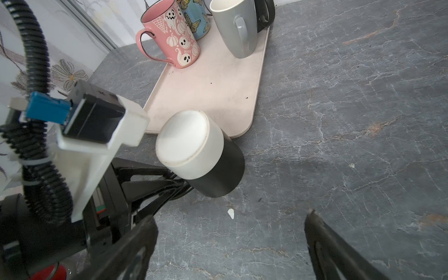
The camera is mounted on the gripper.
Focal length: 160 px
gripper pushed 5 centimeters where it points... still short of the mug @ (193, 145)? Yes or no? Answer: yes
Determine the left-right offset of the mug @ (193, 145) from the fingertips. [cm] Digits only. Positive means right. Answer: -3
